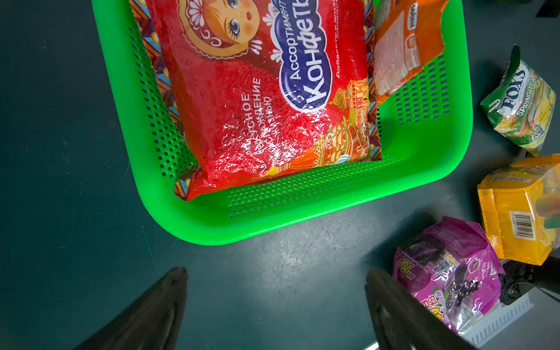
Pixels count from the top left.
Should the jaws be shifted right to match up with the small orange bag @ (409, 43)? Write 1 for yes and 0 for no. 1
You're looking through the wrist camera. How would you move to aim straight at the basket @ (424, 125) in cm? 20.5 to the right, 1.7 up
how far ahead along the gripper direction is the basket
Measure in cm. 20.7
Along the approach axis, how far is the small orange bag ahead of the jaws in cm? 13.5
